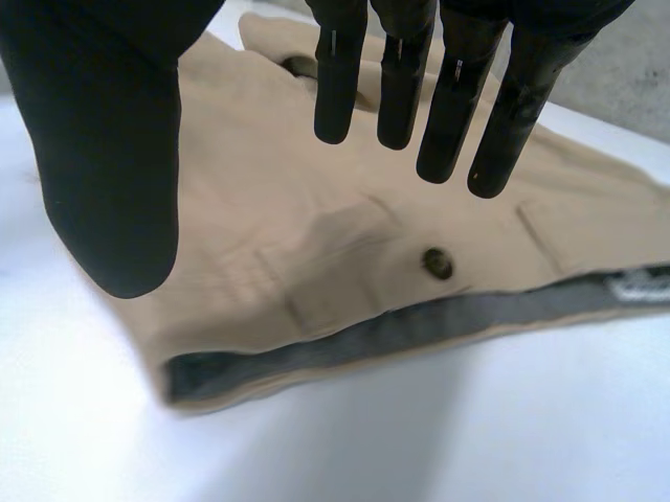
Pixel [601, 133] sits 0.585 m from the camera.
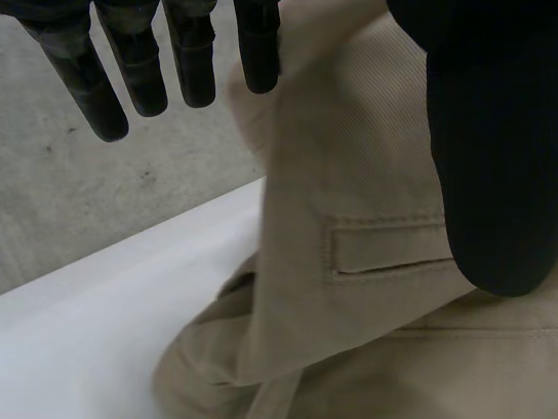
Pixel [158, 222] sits 0.616 m from the camera.
